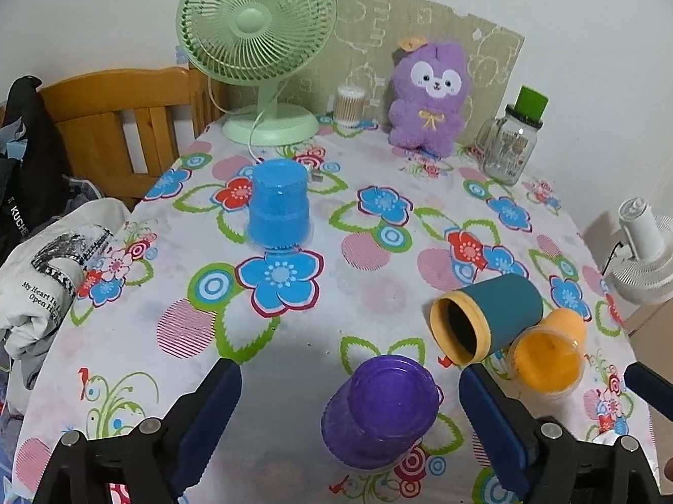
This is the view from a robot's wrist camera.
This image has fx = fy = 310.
<question>How wide should I open the fingers to get around the blue cup at (278,204), in m? No need to be exact. Format: JSON</question>
<answer>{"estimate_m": 0.06}</answer>
<question>Which is nearest the camera out of the blue cup at (278,204) and the purple cup at (385,408)? Format: JSON</question>
<answer>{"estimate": "purple cup"}</answer>
